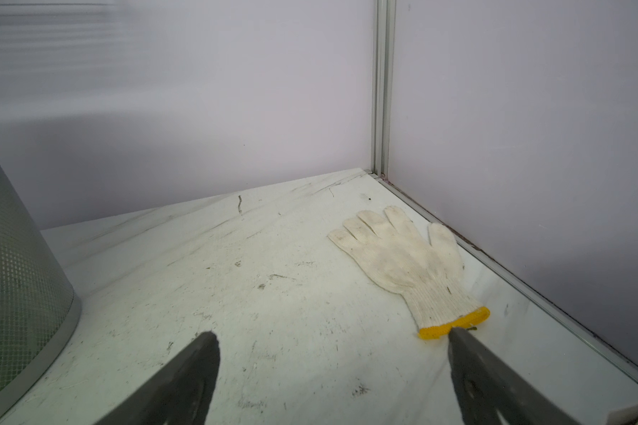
To center on the white cotton glove near column 415, row 269, the arm must translate right.
Looking through the camera, the white cotton glove near column 415, row 269 is about 28 cm away.
